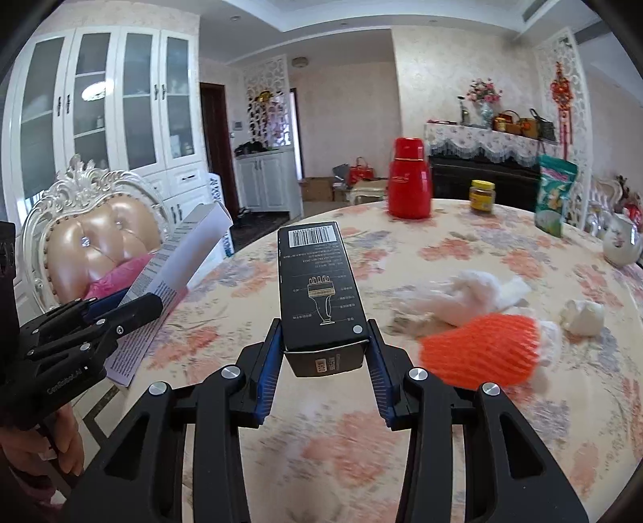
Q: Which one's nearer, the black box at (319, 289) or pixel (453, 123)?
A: the black box at (319, 289)
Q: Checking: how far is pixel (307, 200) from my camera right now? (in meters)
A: 4.204 meters
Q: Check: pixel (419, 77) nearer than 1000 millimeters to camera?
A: no
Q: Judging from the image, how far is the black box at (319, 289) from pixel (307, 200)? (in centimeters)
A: 425.4 centimeters
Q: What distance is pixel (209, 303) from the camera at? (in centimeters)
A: 37.3 centimeters
